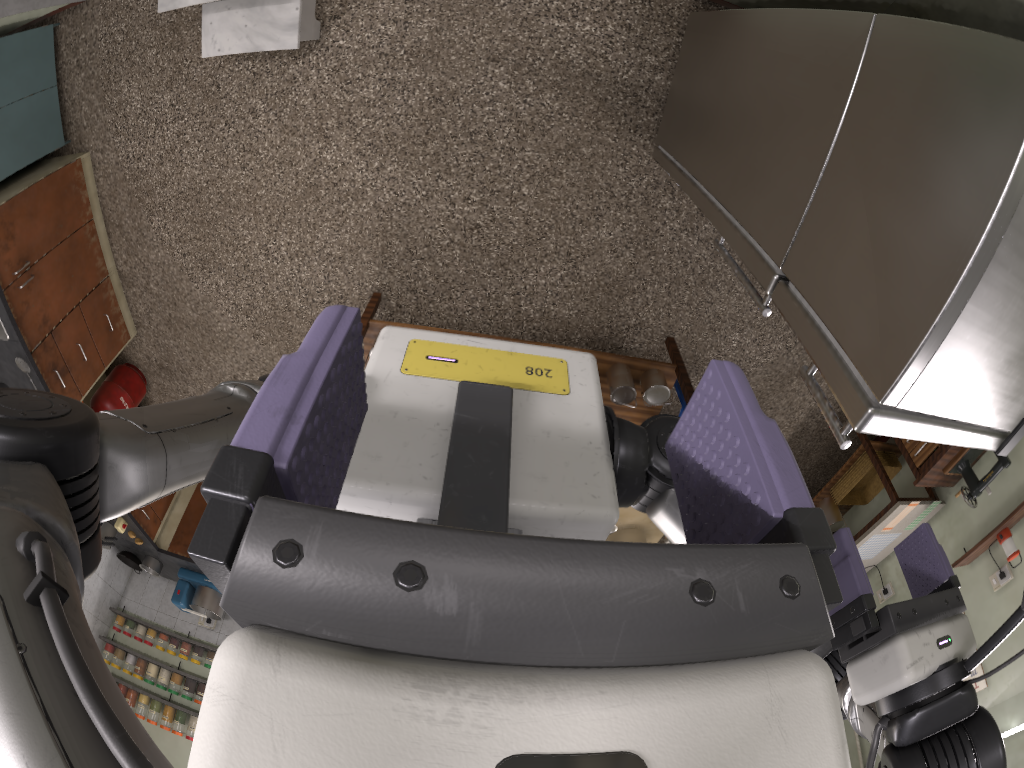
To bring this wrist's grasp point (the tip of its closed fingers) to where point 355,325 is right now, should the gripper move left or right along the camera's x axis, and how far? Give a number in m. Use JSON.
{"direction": "left", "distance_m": 0.044}

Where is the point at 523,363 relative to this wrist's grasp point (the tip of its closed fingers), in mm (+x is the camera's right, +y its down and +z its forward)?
(9, -26, 468)

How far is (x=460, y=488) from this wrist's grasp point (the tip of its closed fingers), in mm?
292

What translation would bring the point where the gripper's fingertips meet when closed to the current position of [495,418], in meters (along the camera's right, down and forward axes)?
(-0.022, 0.035, 0.342)

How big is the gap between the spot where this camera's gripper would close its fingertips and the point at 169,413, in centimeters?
31.4

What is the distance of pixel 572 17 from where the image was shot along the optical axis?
1.285m

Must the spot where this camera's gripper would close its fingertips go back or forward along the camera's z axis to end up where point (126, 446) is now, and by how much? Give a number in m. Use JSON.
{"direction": "forward", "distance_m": 0.093}

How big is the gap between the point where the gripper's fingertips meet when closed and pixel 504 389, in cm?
37.6

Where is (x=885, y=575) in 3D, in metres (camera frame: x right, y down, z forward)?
(2.573, 1.319, 2.321)

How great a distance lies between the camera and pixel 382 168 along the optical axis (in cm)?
169.1

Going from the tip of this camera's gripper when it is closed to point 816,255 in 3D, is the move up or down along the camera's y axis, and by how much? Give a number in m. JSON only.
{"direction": "up", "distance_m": 0.220}

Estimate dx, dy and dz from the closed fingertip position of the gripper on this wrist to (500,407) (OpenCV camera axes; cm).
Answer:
(-1.8, 2.4, 35.5)

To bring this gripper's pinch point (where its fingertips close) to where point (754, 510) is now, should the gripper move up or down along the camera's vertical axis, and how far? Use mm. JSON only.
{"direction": "down", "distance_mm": 28}

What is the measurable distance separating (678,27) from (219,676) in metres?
1.911

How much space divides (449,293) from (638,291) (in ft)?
2.814

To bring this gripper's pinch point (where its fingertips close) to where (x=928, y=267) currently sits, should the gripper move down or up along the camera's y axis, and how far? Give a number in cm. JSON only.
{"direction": "up", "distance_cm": 14.9}

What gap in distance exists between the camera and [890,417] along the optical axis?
0.526 meters

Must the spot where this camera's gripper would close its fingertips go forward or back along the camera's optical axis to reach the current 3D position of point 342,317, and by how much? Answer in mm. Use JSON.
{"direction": "back", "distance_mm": 21}

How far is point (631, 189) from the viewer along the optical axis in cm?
172.9

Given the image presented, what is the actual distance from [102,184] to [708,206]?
272.5 cm
